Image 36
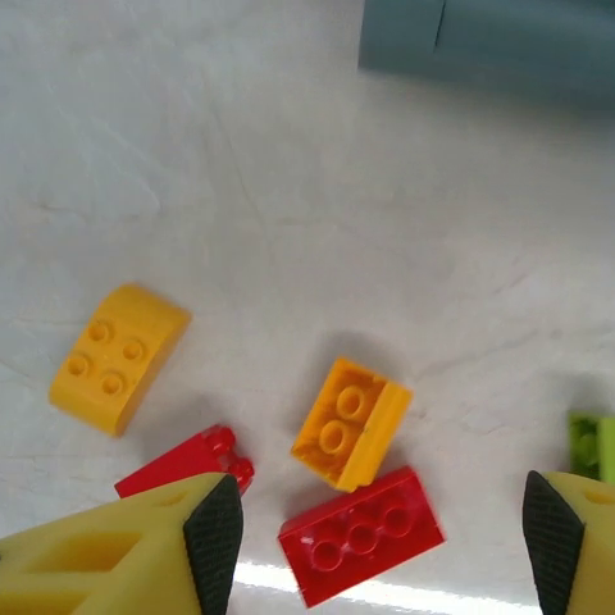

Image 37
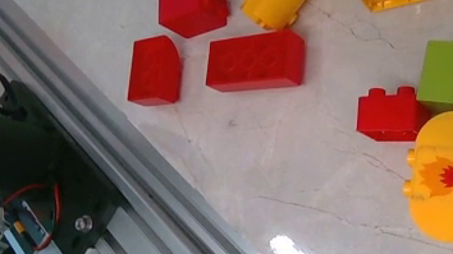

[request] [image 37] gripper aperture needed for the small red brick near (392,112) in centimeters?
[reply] around 2.7 centimetres
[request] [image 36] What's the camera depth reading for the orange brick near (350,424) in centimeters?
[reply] around 21.2 centimetres
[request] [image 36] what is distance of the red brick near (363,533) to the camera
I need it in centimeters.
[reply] around 21.1 centimetres
